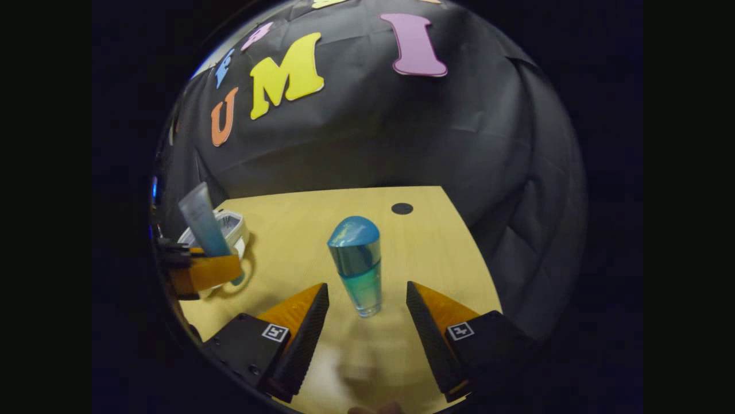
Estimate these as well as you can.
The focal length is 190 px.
> What's the distance between the surface at (358, 176) and the surface at (239, 180), in inches?
22.9 inches.
> How far apart, point to point, are the surface at (298, 163) and the surface at (269, 297), in inches?
19.8 inches.
> Quick one: depth of the surface at (239, 180), in inches?
27.1 inches.
> Is it the surface at (308, 167) or the surface at (238, 310) that's farther from the camera?
The surface at (308, 167).
> The surface at (473, 144) to the surface at (238, 310), how far, in inches?
30.6 inches.
> What is the depth value of the surface at (473, 144), in inches?
19.0 inches.
> Are the camera and the surface at (358, 176) separated by more than 10 inches?
Yes.
> the surface at (269, 297) further than 4.9 inches from cam
Yes.
